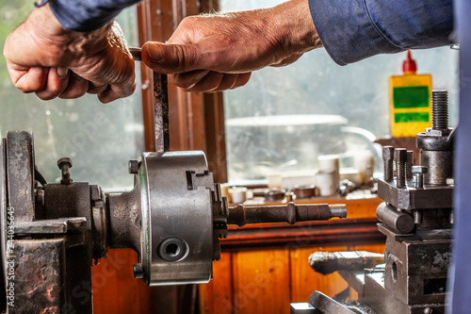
Which one is more in the foreground, the metal rod at (284, 213) or the plastic container?
Answer:
metal rod
Which one is more in the foreground, pixel (378, 99) or pixel (175, 157)?
Answer:
pixel (175, 157)
Which one is more in the foreground, pixel (24, 41) or pixel (298, 98)?
Answer:
pixel (24, 41)
For this image, is the metal bolt at (439, 109) less than 200 centimetres away from the camera?
Answer:
Yep.
Distance of the plastic container at (410, 101) relative to the metal rod at (284, 213)? Use cm. Leave out the unit.
Answer:
68.1
How far would I have to move to get from the metal bolt at (439, 109) to pixel (378, 99) in a straight line? Use cm. Leave out the unit.
Answer:
72.1
How far are pixel (175, 157) and pixel (298, 98) from each other? Use cm. Leave out the unit.
Answer:
77.8
